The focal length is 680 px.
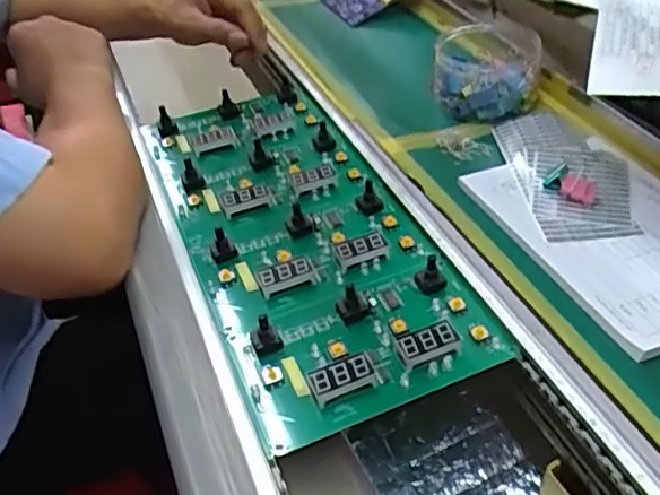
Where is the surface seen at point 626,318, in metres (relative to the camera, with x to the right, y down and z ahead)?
(0.182, 0.044, 0.407)

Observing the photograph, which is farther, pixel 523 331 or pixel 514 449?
pixel 514 449

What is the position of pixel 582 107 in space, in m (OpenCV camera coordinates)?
(0.225, -0.124, 0.590)

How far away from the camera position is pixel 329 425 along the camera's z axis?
0.389 m

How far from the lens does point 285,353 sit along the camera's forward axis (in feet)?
1.417

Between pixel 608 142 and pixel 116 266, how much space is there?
1.326ft

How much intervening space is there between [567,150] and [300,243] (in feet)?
0.753

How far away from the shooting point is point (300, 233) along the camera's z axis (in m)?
0.515

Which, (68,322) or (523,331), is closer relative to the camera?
(523,331)

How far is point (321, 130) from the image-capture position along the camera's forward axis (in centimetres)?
59.2

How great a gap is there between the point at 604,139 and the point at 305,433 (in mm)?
362

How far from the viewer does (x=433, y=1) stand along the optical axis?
0.800m

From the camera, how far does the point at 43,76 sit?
0.705 metres

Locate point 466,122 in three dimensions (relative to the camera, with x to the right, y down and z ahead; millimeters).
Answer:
(124, -114, 612)

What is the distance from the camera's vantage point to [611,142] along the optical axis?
56.3 cm

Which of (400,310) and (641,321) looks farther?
(400,310)

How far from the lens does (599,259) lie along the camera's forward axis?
0.453 m

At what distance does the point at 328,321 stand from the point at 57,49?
0.408m

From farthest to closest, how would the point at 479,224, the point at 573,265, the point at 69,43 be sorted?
the point at 69,43 > the point at 479,224 > the point at 573,265

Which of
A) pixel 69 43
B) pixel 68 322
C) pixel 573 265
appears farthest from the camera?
pixel 68 322

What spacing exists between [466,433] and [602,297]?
0.468 feet

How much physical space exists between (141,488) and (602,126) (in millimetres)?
593

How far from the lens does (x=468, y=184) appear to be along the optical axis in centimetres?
52.4
